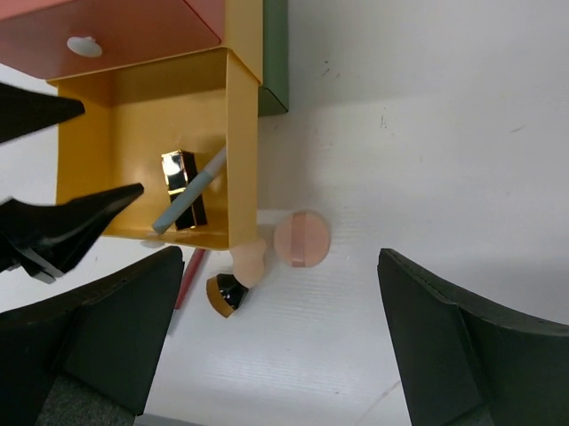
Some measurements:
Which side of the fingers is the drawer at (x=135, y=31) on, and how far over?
left 102 mm
